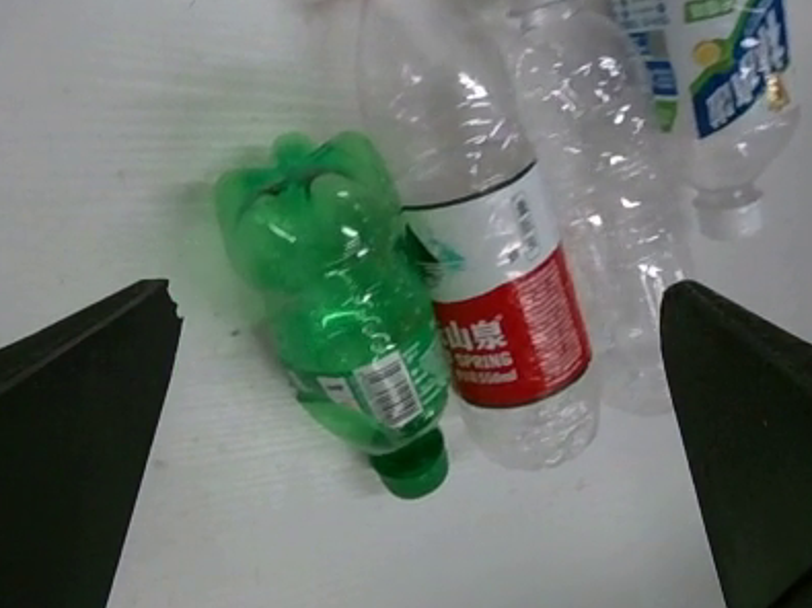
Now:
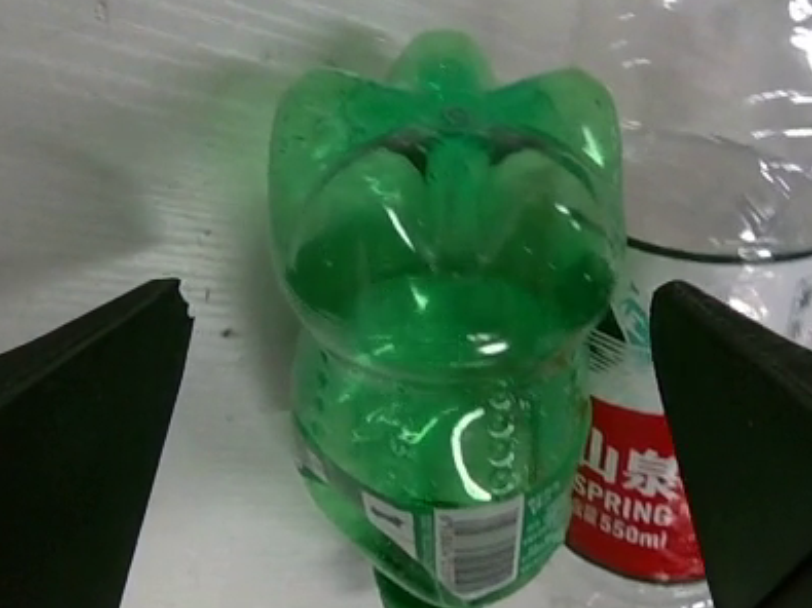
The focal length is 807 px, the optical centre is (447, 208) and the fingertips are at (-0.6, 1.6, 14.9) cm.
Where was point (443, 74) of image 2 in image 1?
[288, 153]
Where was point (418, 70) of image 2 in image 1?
[277, 156]
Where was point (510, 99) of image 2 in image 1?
[317, 154]
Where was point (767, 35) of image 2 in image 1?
[444, 82]
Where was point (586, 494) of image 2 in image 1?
[464, 364]
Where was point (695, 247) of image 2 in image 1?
[454, 196]
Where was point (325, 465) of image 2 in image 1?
[299, 375]
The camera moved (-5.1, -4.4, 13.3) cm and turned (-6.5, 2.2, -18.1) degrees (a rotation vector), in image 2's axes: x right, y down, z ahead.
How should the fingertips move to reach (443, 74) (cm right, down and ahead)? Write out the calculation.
Match in image 1: (288, 153)
Lens distortion: small
Corrected for the turn = (288, 153) rotated by (6.5, -2.2, 18.1) degrees = (293, 7)
Parallax in x = 293 - 443 = -150 px
Pixels from centre = 293 - 447 = -154 px
Depth = (focal length · move right - pixels from centre · move ahead) / parallax = (807 · (-5.1) - (-154) · 13.3) / (-150) = (-4115.7 - (-2048.2)) / (-150) = -2067.5 / (-150) = 13.8 cm
Right of the camera = (x - centre x) · depth / focal length = (443 - 447) · 13.8 / 807 = -0.1 cm
Down from the camera = (y - centre y) · depth / focal length = (74 - 208) · 13.8 / 807 = -2.3 cm
Offset = (right, down, depth) - fingertips = (-0.1, -2.3, 13.8) - (-0.6, 1.6, 14.9) = (0.5, -3.9, -1.1) cm
Would closing now pinch that exact spot? no
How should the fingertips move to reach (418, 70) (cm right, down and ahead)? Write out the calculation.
Match in image 1: (277, 156)
Lens distortion: small
Corrected for the turn = (277, 156) rotated by (6.5, -2.2, 18.1) degrees = (281, 7)
Parallax in x = 281 - 418 = -137 px
Pixels from centre = 281 - 447 = -166 px
Depth = (focal length · move right - pixels from centre · move ahead) / parallax = (807 · (-5.1) - (-166) · 13.3) / (-137) = (-4115.7 - (-2207.8)) / (-137) = -1907.9 / (-137) = 13.9 cm
Right of the camera = (x - centre x) · depth / focal length = (418 - 447) · 13.9 / 807 = -0.5 cm
Down from the camera = (y - centre y) · depth / focal length = (70 - 208) · 13.9 / 807 = -2.4 cm
Offset = (right, down, depth) - fingertips = (-0.5, -2.4, 13.9) - (-0.6, 1.6, 14.9) = (0.1, -4.0, -1.0) cm
Would closing now pinch that exact spot? no
